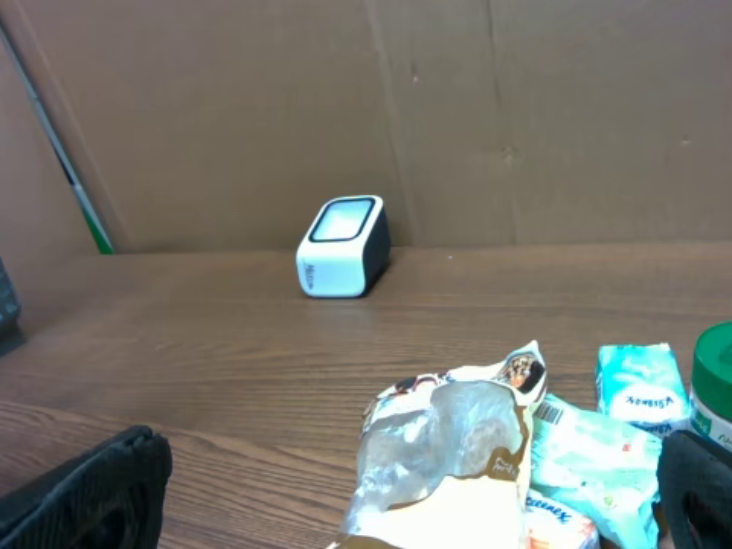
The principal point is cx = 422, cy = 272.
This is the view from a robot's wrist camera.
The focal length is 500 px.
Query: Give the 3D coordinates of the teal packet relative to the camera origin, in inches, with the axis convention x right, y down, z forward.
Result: (4.0, 4.3, 11.3)
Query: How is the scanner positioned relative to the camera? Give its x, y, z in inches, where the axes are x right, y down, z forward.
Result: (-3.7, -1.3, 22.9)
